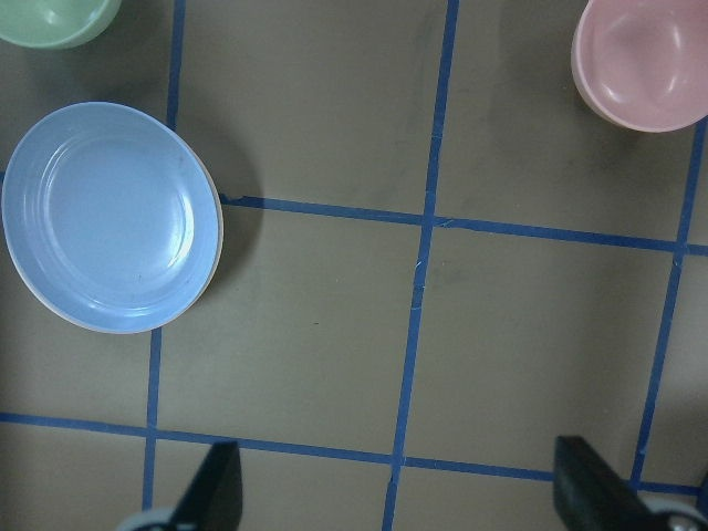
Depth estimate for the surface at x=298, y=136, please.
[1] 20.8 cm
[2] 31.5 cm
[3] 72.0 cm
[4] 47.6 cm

[4]

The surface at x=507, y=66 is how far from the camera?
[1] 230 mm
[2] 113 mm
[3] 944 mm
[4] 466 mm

[4]

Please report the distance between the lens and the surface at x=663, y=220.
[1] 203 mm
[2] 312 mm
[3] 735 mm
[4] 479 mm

[4]

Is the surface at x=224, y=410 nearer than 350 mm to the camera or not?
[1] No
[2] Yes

[1]

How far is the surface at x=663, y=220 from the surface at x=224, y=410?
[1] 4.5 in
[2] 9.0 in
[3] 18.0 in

[3]

